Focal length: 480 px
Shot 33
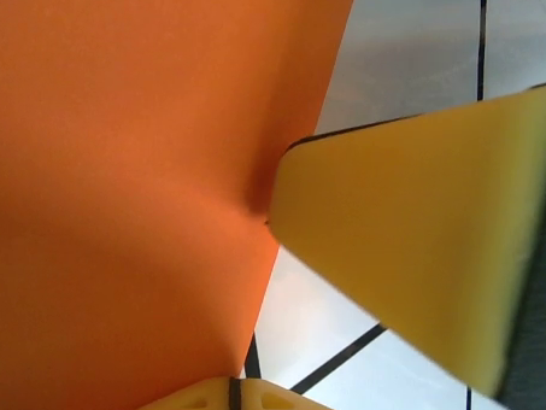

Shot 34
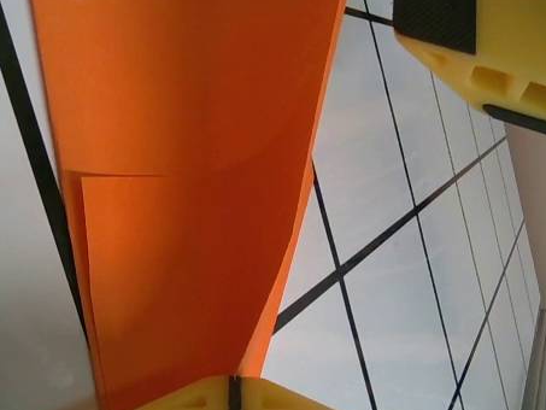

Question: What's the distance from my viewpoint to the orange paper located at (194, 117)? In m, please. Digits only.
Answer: 0.115

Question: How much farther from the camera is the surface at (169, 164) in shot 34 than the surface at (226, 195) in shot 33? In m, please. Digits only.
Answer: 0.021

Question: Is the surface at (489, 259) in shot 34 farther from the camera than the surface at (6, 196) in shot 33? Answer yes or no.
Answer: Yes

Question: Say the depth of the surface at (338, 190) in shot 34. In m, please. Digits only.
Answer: 0.182

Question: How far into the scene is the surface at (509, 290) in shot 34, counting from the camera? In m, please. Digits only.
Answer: 0.434

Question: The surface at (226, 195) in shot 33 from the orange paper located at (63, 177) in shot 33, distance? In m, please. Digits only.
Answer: 0.030

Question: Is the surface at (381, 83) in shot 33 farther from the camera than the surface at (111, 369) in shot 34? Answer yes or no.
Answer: Yes

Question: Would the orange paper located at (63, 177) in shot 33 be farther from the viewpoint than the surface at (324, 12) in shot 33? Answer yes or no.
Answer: No

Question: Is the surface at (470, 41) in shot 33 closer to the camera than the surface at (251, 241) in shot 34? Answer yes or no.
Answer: No

